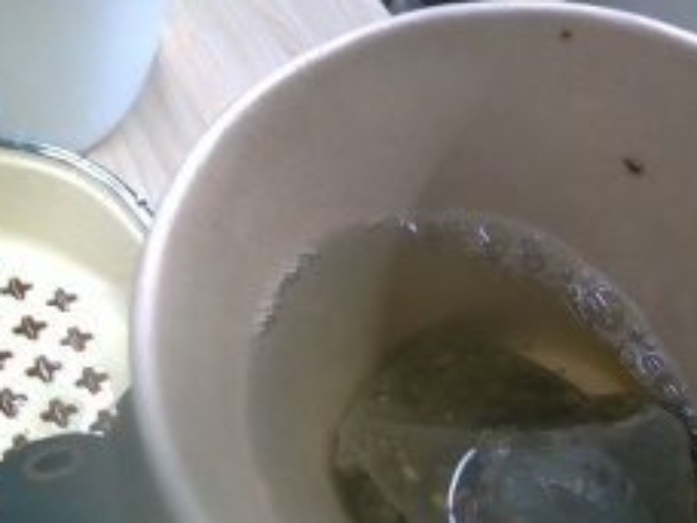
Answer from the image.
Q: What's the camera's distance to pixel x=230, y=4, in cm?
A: 47.7 centimetres
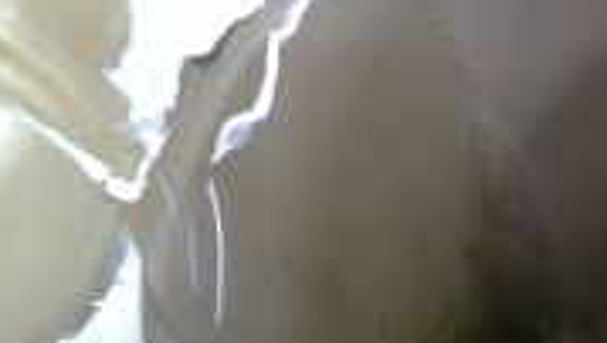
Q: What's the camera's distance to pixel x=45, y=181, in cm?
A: 12.9 centimetres
